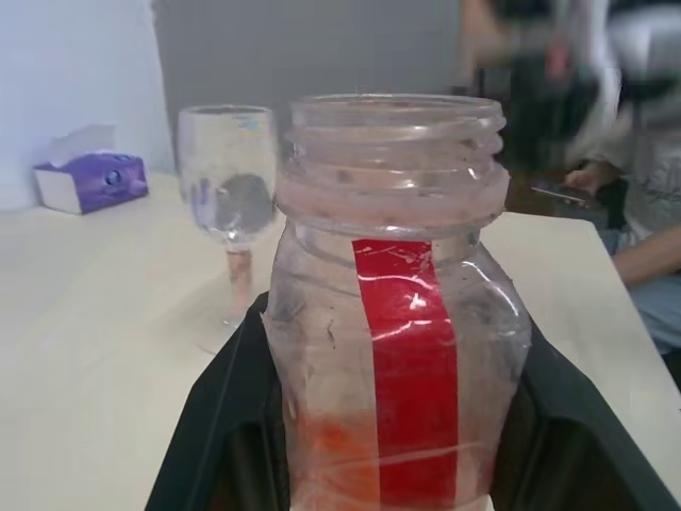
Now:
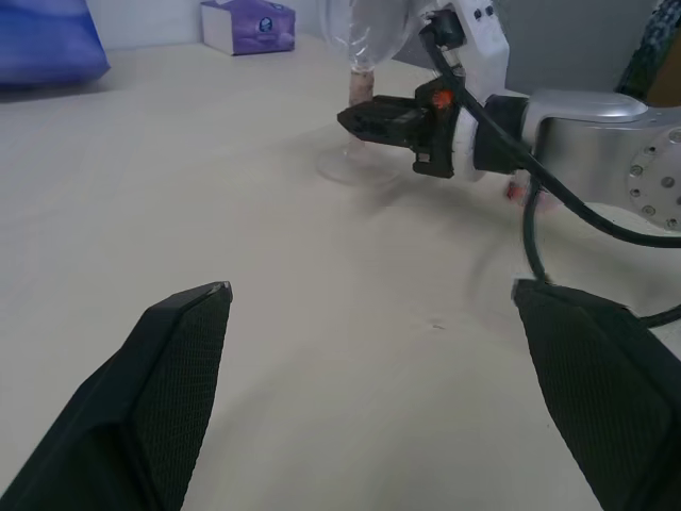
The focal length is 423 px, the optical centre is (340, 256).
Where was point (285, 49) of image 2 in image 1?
[138, 195]
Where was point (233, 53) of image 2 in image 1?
[81, 212]
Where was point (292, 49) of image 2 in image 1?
[145, 194]
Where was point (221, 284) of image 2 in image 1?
on the gripper
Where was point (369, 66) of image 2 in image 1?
[246, 245]
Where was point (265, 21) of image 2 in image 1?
[112, 175]
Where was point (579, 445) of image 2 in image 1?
on the gripper
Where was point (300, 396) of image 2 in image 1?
out of view
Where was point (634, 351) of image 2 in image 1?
on the gripper
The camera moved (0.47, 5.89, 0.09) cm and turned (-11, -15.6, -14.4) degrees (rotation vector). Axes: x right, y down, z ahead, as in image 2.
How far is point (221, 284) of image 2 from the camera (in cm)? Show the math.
Match in image 1: it moves with the camera, so can't triangulate
Estimated depth ≈ 9.9 cm
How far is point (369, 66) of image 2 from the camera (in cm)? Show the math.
Match in image 1: (246, 245)
Lens distortion: small
With the camera's turn undone = (246, 245) rotated by (11, 15.6, 14.4) degrees = (377, 155)
Parallax in y = 155 − 66 = 89 px
Pixels from centre = 155 − 256 = -101 px
Depth = (focal length × move down − pixels from centre × move ahead) / parallax = (423 × 5.89 − (-101) × 0.09) / 89 = (2491.47 − (-9.09)) / 89 = 2500.56 / 89 = 28.1 cm
